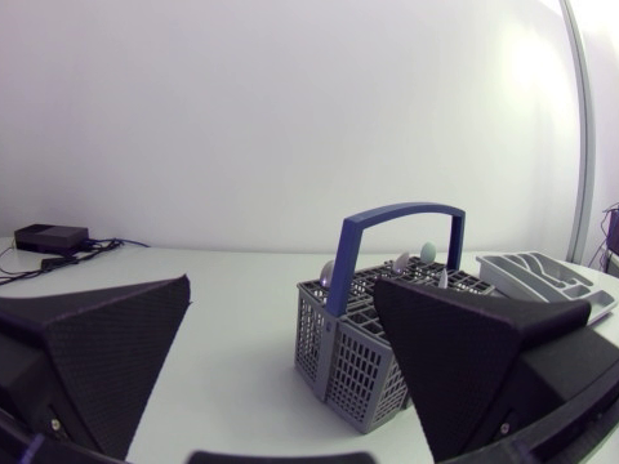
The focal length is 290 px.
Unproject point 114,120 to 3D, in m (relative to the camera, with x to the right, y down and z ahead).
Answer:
(-0.543, -0.307, 0.641)

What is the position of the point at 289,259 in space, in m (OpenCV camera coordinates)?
(-0.051, 0.072, 0.758)

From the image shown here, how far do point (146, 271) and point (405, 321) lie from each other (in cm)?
64.6

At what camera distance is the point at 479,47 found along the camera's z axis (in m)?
0.753

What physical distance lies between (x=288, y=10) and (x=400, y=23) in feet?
1.141

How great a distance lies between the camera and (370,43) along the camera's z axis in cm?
70.6

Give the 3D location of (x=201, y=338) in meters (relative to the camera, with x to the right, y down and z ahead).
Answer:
(-0.154, 0.159, 0.389)

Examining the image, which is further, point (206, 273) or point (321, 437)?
point (206, 273)

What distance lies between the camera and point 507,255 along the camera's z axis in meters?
0.678

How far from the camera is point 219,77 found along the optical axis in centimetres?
66.8

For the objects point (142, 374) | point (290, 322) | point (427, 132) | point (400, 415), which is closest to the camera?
point (142, 374)

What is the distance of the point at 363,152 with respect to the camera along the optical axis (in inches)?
30.82

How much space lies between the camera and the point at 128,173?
687 millimetres

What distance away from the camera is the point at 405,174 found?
0.820m

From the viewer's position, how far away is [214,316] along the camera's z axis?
45.3 centimetres

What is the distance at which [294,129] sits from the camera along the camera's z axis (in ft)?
2.420

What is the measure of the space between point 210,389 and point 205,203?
55.3cm

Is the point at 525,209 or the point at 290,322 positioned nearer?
the point at 290,322

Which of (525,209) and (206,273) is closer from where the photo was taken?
(206,273)

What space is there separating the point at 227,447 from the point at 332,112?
759mm

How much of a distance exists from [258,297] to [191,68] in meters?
0.609

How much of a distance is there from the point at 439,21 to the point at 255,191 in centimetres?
82.6

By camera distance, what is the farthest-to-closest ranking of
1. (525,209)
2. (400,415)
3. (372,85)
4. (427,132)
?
1. (525,209)
2. (427,132)
3. (372,85)
4. (400,415)
